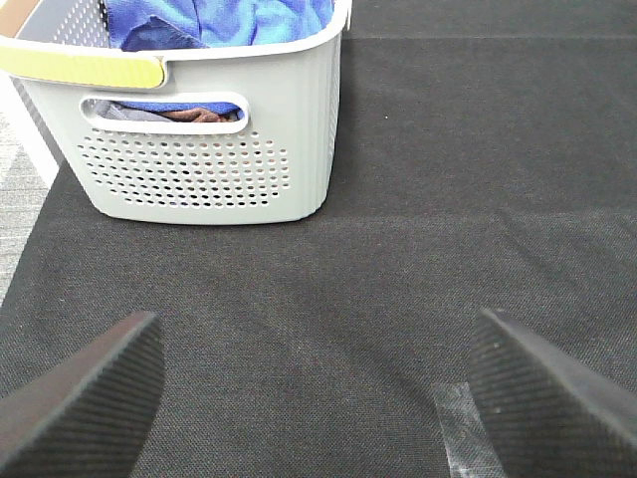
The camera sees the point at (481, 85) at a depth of 61.5 centimeters.
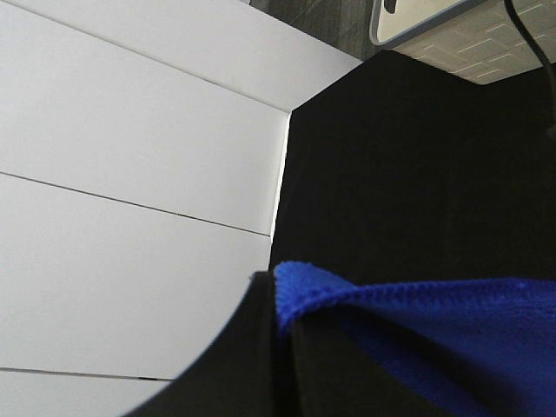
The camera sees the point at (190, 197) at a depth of 112.2 centimeters.
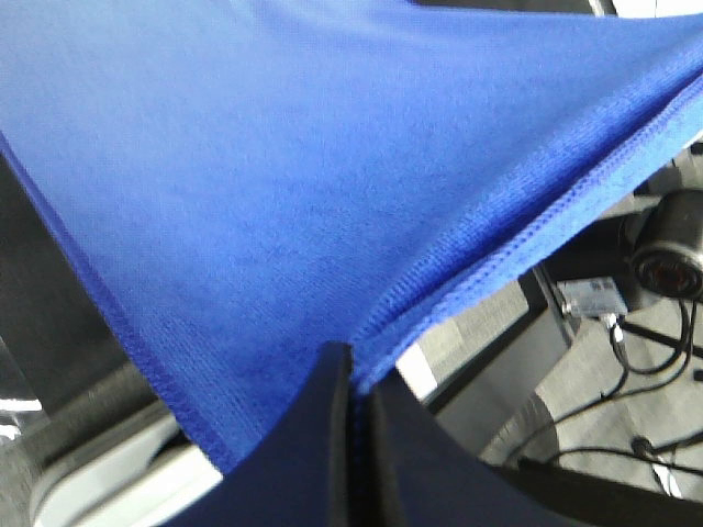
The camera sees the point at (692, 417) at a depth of 247.4 centimeters.
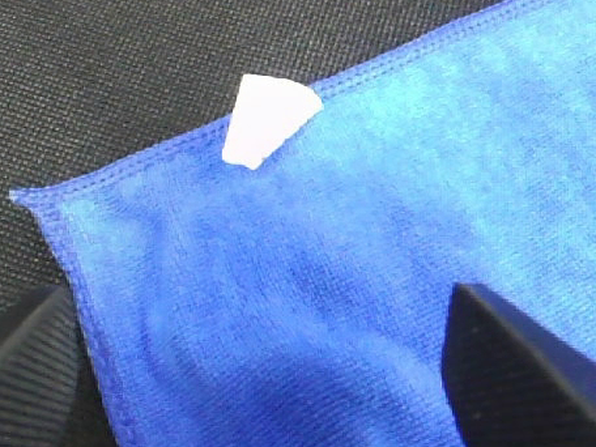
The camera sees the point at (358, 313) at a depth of 16.3 centimeters.
